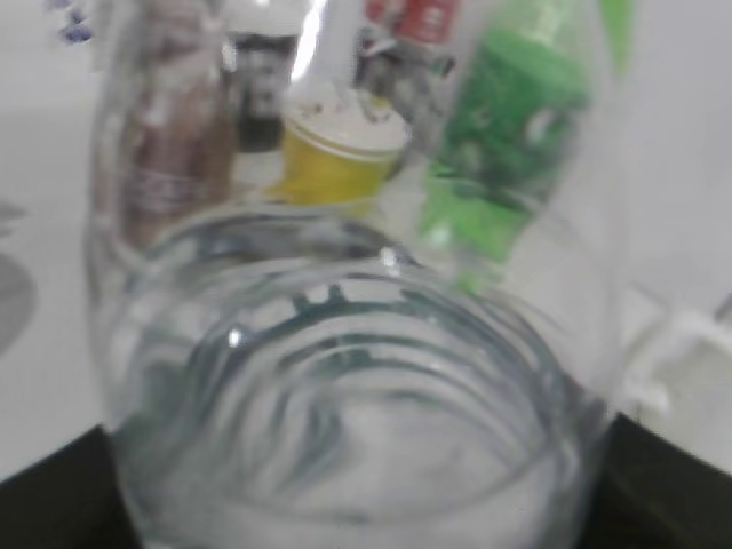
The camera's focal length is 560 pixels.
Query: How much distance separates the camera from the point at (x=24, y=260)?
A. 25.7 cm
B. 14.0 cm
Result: A. 25.7 cm
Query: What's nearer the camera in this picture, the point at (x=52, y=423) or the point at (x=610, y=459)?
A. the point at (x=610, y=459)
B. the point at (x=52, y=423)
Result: A. the point at (x=610, y=459)
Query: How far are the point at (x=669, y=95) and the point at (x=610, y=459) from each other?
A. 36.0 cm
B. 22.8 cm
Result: A. 36.0 cm
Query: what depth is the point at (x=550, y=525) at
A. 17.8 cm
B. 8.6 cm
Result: B. 8.6 cm
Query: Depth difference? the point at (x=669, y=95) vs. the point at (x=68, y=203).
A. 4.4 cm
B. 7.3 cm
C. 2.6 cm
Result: B. 7.3 cm
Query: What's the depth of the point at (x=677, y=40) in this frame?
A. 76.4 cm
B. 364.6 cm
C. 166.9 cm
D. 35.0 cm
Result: D. 35.0 cm
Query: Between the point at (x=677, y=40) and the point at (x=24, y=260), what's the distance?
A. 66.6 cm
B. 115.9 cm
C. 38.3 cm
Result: C. 38.3 cm
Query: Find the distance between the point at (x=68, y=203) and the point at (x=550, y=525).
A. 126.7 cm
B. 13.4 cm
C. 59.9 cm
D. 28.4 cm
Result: D. 28.4 cm
